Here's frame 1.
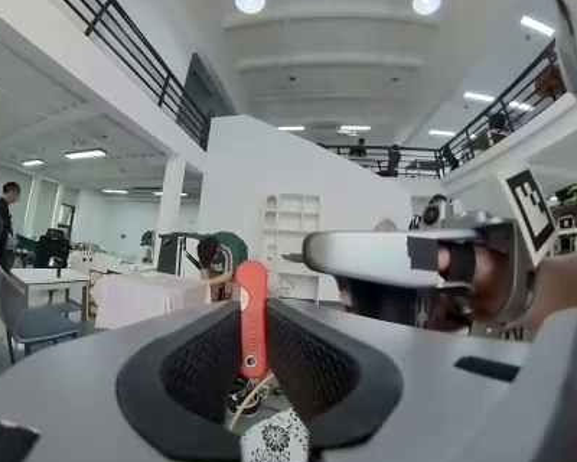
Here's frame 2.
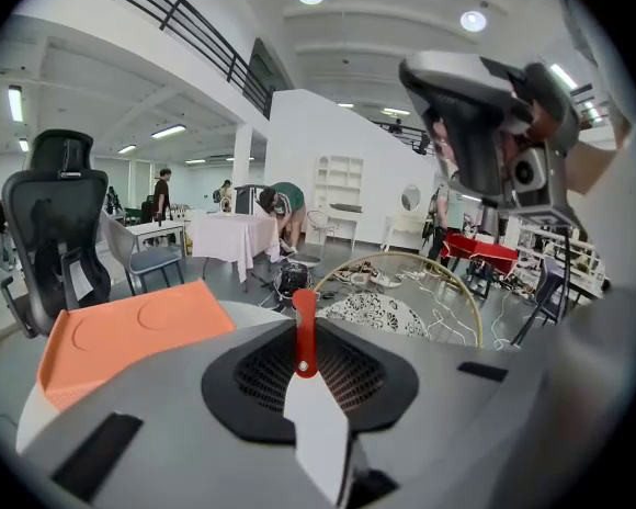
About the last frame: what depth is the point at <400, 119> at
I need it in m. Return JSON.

{"answer_m": 5.48}

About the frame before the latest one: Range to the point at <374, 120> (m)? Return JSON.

{"answer_m": 7.51}

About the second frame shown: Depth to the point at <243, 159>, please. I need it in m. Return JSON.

{"answer_m": 2.62}

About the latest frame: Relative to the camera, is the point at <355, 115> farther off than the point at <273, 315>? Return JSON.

{"answer": true}

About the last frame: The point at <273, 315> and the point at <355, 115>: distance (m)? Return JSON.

{"answer_m": 4.41}

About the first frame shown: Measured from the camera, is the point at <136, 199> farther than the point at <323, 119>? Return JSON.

{"answer": false}

